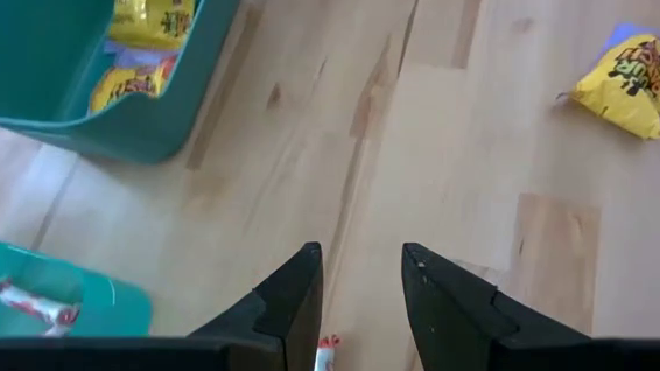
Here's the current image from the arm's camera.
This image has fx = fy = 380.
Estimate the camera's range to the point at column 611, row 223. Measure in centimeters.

Somewhere near 20.8 cm.

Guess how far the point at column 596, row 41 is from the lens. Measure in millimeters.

248 mm or so.

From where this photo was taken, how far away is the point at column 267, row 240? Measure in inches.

The camera is 9.4 in from the point at column 267, row 240.

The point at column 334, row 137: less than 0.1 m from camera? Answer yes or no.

No

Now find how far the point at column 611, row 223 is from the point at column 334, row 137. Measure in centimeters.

approx 17.0 cm

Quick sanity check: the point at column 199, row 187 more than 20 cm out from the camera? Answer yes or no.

Yes

